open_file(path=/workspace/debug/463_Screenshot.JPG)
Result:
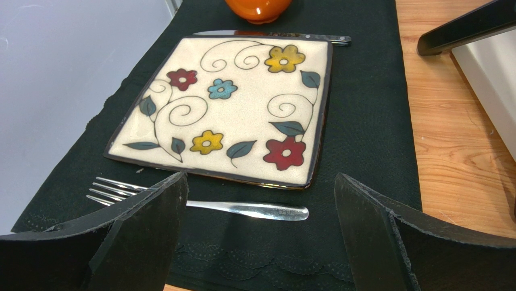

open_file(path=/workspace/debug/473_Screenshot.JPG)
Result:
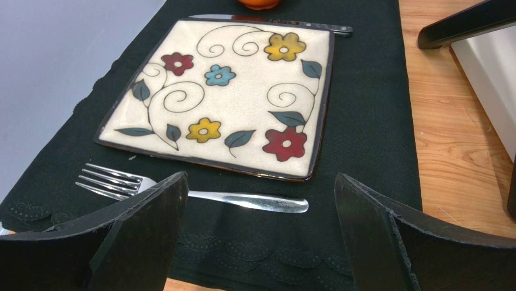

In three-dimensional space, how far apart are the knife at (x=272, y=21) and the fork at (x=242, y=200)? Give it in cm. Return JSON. {"value_cm": 25.2}
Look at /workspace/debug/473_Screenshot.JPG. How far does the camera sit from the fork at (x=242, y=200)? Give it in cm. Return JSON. {"value_cm": 22.2}
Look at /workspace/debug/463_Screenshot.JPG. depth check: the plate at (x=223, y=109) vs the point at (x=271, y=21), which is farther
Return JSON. {"value": "point at (x=271, y=21)"}
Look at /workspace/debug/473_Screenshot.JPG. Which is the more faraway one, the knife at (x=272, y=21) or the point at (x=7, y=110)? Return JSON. {"value": "knife at (x=272, y=21)"}
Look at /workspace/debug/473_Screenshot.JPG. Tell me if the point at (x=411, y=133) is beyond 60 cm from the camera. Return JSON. {"value": false}
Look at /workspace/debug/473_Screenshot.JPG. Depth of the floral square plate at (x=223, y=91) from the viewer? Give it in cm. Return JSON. {"value_cm": 28.7}
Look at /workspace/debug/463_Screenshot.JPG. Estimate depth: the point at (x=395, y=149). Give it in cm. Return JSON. {"value_cm": 24.6}
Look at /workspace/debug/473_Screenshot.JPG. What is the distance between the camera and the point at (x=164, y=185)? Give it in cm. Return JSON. {"value_cm": 11.6}
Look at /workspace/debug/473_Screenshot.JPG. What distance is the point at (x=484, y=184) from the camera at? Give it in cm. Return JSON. {"value_cm": 22.4}
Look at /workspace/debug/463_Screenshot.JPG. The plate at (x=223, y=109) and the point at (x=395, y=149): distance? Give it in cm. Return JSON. {"value_cm": 18.0}
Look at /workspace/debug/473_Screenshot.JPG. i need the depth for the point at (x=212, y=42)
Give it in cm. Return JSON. {"value_cm": 33.4}
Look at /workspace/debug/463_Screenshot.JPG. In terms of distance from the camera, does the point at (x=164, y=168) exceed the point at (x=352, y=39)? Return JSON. {"value": false}
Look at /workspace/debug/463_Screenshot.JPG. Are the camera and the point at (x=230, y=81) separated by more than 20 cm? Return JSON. {"value": true}
